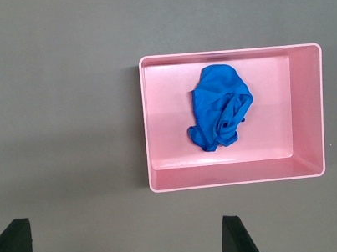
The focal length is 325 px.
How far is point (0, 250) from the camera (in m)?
0.121
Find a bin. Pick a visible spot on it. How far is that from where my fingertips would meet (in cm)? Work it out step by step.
Where the fingertips would meet: pixel (126, 223), depth: about 16.4 cm
Bin: pixel (305, 113), depth: about 62.2 cm
Ahead = object depth - fingertip depth = 62.2 - 16.4 = 45.8 cm
Right of the fingertips: about 31.4 cm
Down from the fingertips: about -4.5 cm
Total distance = sqrt(ahead^2 + right^2 + down^2) = sqrt(45.8^2 + 31.4^2 + (-4.5)^2) = 55.7 cm
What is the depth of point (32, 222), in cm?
67.0
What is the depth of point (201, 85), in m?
0.633
